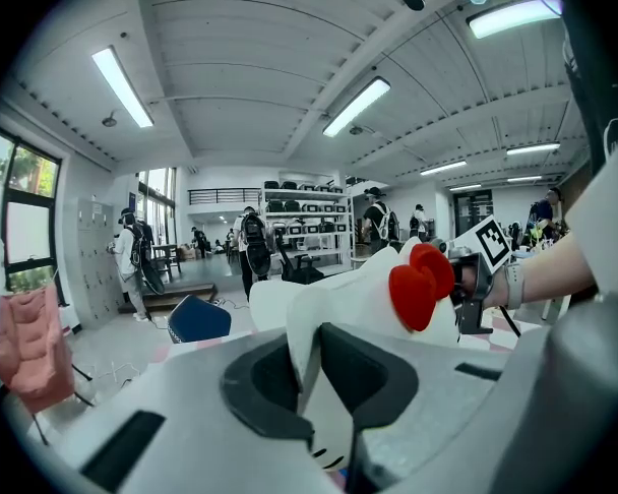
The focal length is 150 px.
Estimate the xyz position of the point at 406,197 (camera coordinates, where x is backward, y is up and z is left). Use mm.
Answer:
(-5264, 1942, -3779)

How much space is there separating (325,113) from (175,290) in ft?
13.379

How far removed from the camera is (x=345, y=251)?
393.0 centimetres

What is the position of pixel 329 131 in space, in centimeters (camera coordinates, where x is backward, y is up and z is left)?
(-203.9, 178.3, -31.5)

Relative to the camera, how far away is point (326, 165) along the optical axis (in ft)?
12.229

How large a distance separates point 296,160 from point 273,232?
2.293 metres

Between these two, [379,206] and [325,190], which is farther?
[325,190]

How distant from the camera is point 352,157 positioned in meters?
3.580

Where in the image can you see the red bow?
(421, 284)

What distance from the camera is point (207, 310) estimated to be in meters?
0.593

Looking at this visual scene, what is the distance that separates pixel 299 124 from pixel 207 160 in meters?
1.992

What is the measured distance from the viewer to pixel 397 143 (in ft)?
8.711

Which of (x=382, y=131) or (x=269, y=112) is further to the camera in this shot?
(x=382, y=131)

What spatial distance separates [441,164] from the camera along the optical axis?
11.020ft

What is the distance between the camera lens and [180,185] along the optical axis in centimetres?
504.8

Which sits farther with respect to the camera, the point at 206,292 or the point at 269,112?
the point at 206,292

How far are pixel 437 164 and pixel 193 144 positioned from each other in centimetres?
613.7

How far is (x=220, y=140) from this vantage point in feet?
7.749
